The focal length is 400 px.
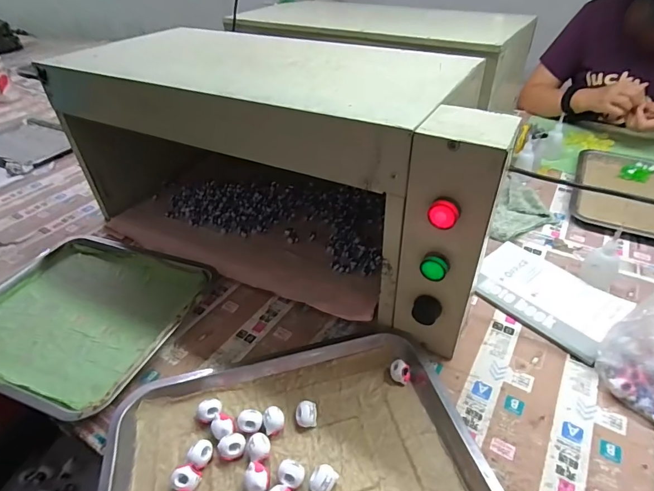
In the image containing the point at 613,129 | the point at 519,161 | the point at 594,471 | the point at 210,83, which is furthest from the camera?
the point at 613,129

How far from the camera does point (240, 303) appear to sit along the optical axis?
1.860ft

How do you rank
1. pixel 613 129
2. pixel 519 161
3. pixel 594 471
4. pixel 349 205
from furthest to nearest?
pixel 613 129 → pixel 519 161 → pixel 349 205 → pixel 594 471

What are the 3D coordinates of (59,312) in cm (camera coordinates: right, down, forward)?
(-38.0, 9.5, 57.7)

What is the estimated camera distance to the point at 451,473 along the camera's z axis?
1.242 feet

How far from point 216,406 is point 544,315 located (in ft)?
1.40

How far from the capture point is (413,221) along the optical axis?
1.306 ft

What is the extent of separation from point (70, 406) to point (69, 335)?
12.6 centimetres

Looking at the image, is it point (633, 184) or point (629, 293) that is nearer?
point (629, 293)

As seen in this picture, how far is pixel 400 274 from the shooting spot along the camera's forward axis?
17.61 inches

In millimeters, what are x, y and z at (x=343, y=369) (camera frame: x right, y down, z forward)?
(20, 148, 471)

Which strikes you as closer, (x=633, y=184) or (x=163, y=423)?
(x=163, y=423)

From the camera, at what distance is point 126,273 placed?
2.048 feet

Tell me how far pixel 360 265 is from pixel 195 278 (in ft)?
0.80

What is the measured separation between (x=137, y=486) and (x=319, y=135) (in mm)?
381

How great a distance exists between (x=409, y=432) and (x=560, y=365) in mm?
212

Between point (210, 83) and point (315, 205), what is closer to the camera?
point (210, 83)

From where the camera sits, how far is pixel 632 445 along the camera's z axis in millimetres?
398

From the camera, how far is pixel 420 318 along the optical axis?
44.2 centimetres

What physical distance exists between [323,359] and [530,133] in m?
0.61

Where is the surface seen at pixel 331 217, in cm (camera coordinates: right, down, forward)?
(0.9, -4.9, 69.5)

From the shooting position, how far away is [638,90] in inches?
31.11

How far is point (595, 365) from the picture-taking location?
461 millimetres
